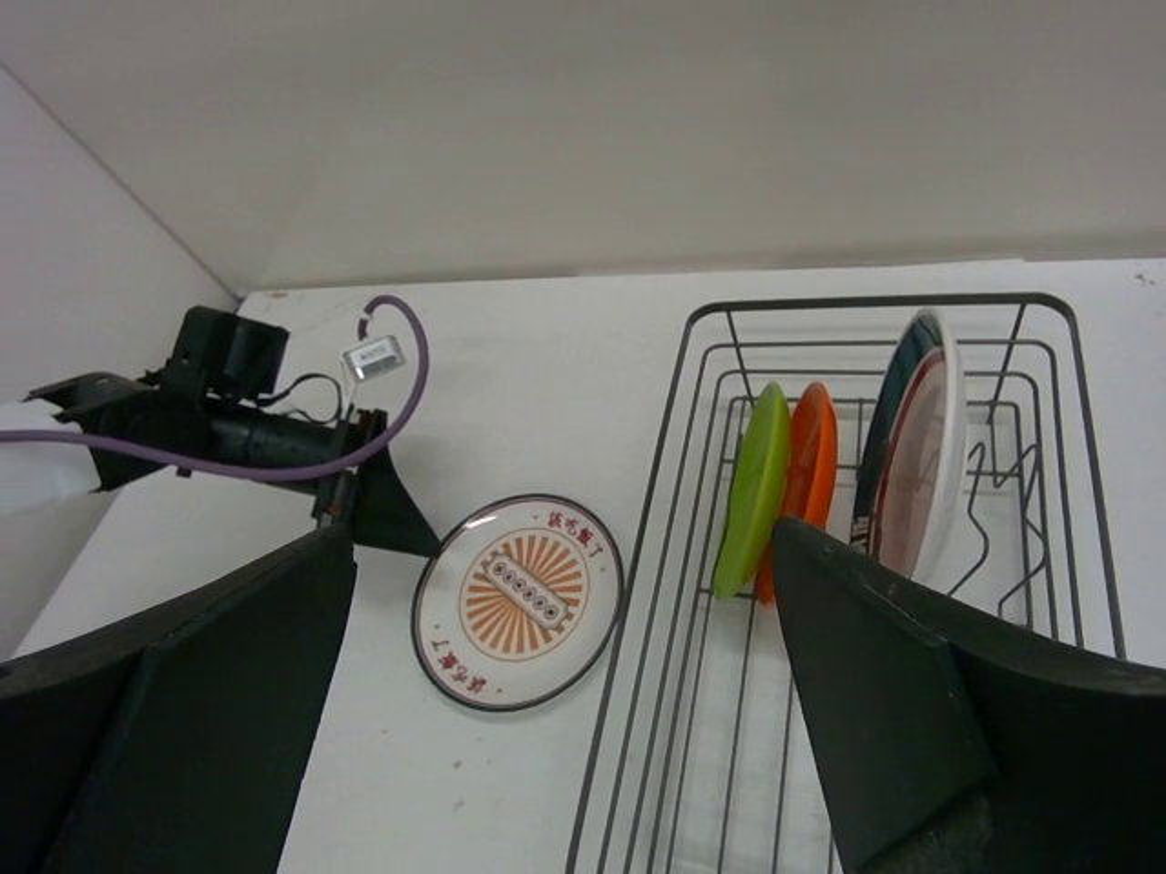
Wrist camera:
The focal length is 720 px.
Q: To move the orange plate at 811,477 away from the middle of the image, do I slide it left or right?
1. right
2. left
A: 1.
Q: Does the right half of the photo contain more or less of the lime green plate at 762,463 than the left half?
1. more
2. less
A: 1.
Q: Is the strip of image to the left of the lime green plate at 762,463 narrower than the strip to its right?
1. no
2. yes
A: 1.
